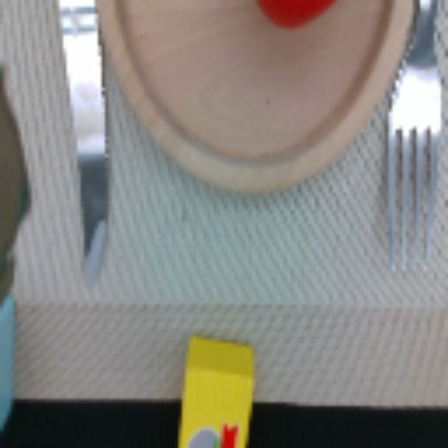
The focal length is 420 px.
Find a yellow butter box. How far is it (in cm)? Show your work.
Position in the image: (218, 393)
Opposite edges: (187, 391), (250, 398)
Apparent span = √((250 − 187)² + (398 − 391)²) = 63 px
Physical span ≈ 3.0 cm
Distance = focal length × physical span ÷ apparent span = 420 × 3.0 ÷ 63 = 20.0 cm
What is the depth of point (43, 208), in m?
0.20
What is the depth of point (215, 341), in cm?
21.1
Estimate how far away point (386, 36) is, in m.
0.16
